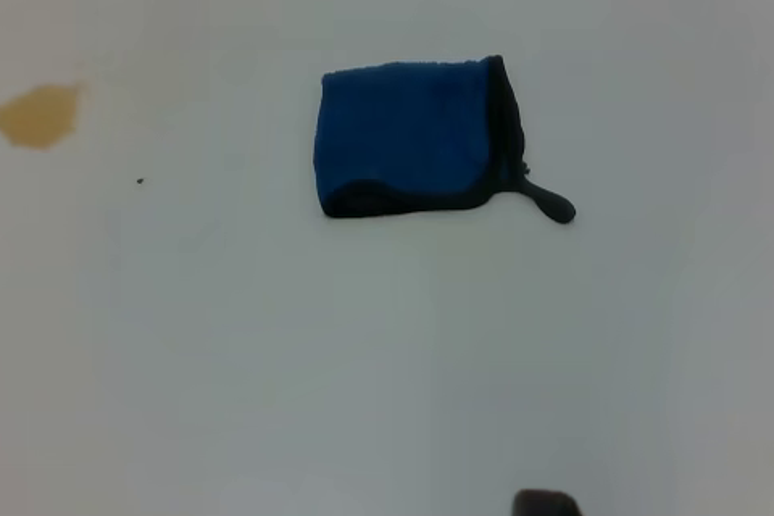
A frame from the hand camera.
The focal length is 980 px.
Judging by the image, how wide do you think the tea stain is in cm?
5 centimetres

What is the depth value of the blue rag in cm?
59 centimetres

